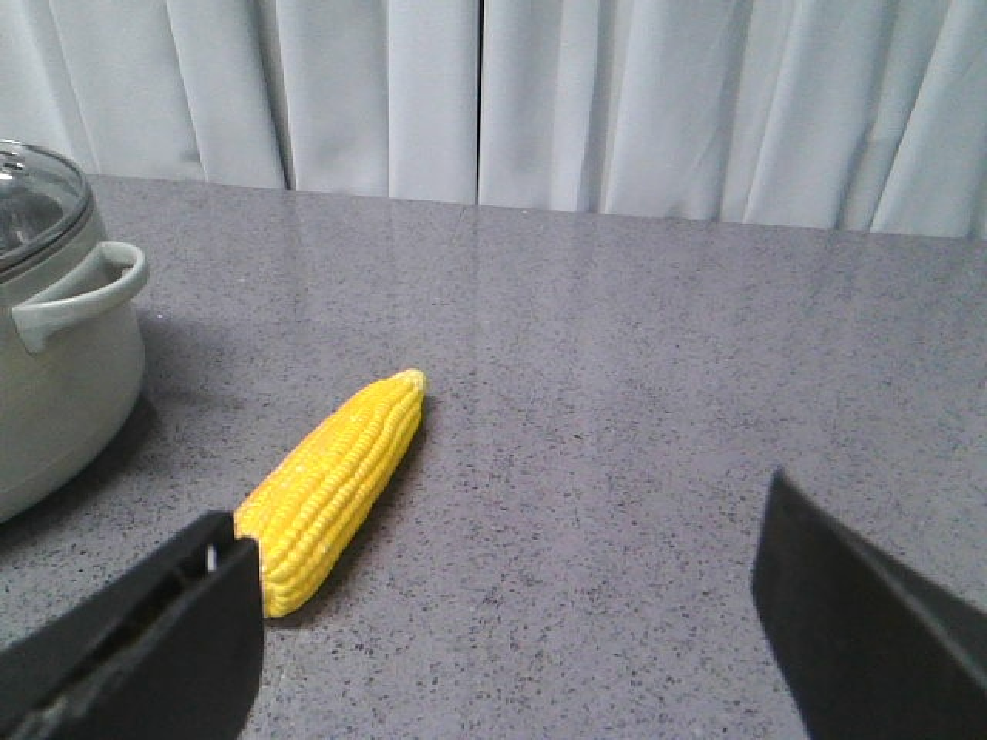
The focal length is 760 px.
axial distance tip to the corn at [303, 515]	20.0 centimeters.
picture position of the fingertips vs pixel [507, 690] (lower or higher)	Higher.
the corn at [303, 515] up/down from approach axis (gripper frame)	12.0 centimeters down.
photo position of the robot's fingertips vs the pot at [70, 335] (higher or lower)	Lower.
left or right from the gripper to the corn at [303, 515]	Left.
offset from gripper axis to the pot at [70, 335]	20.7 centimeters to the left and 5.1 centimeters down.
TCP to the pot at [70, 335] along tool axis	25.0 centimeters.
